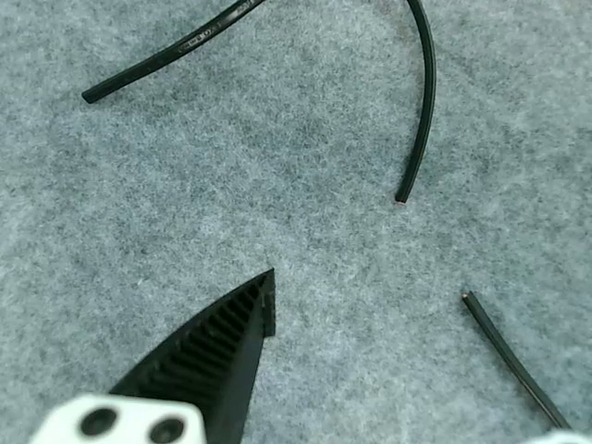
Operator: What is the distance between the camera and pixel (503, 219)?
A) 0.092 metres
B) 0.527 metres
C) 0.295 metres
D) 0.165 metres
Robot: D
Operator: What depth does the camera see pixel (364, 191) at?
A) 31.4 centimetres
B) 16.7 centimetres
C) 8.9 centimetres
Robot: B
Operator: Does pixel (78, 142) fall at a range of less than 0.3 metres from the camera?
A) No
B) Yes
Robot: B
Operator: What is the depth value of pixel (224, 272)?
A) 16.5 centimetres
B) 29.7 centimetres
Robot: A
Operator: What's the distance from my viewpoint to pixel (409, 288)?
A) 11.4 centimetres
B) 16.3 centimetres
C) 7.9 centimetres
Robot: B
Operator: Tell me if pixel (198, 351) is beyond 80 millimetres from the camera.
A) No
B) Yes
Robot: B
